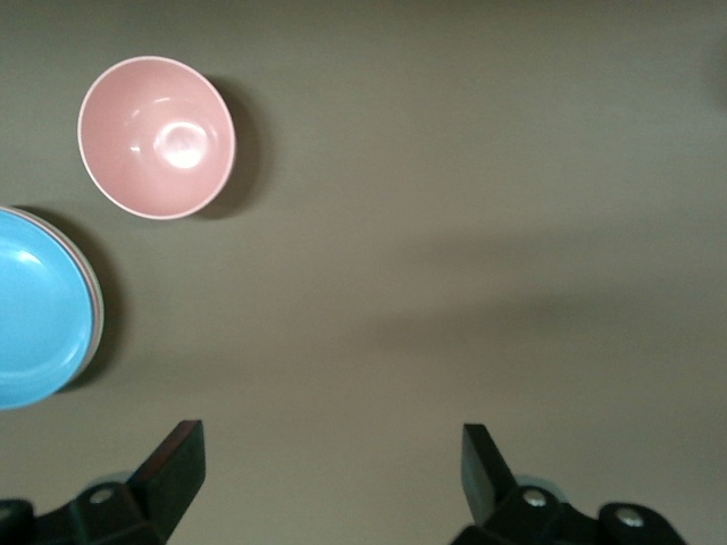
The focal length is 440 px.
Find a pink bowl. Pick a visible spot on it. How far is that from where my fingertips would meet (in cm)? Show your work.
Where the fingertips would meet: at (337, 434), depth ≈ 16.4 cm
Pink bowl: at (155, 122), depth ≈ 41.4 cm
Forward = object depth - fingertip depth = 41.4 - 16.4 = 25.0 cm
Right of the fingertips ≈ -19.0 cm
Down from the fingertips ≈ -20.4 cm
Total distance = √(forward² + right² + down²) = √(25.0² + (-19.0)² + (-20.4)²) = 37.4 cm
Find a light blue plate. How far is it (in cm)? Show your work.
Pixel: (47, 303)
Edges: (47, 233), (47, 395)
Size in pixels = 395 - 233 = 162 px
True size ≈ 16.3 cm
Distance from the camera = focal length × true size / size in pixels = 440 × 16.3 / 162 = 44.3 cm
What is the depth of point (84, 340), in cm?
43.8
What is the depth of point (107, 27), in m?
0.413
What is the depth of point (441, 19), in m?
0.408
